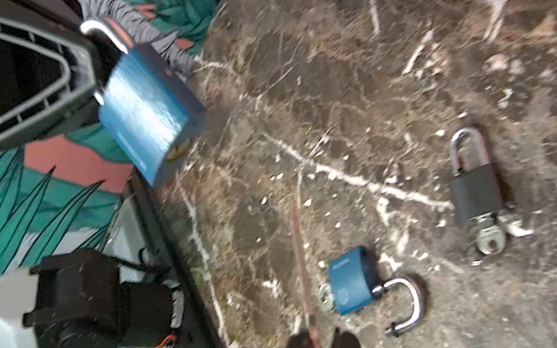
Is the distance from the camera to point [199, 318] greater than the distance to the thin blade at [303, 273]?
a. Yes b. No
a
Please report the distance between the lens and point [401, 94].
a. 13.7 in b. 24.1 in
a
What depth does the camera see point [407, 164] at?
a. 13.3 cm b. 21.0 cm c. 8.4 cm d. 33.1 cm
d
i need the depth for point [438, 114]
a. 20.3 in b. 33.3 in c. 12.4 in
c
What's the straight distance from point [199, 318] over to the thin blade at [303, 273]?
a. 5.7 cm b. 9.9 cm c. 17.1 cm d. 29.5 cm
c
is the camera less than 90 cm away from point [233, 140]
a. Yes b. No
a
